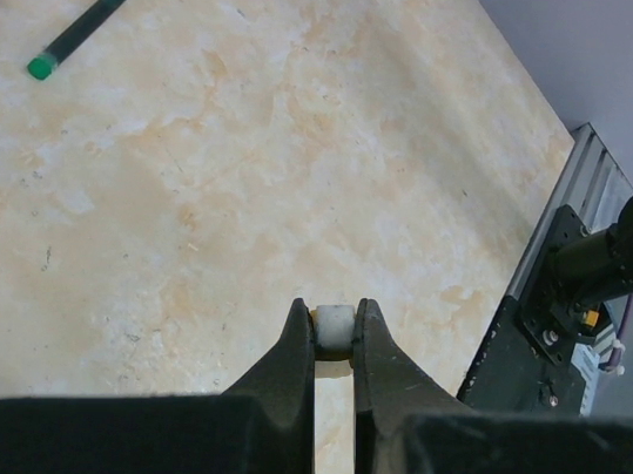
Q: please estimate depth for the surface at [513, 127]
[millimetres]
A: 555 millimetres
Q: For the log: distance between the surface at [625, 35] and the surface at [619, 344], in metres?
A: 0.386 metres
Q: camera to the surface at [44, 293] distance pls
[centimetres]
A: 22.6 centimetres
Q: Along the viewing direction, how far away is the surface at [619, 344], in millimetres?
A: 499 millimetres
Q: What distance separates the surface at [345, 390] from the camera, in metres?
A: 0.299 metres
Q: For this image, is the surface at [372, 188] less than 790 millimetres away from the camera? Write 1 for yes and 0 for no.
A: 1
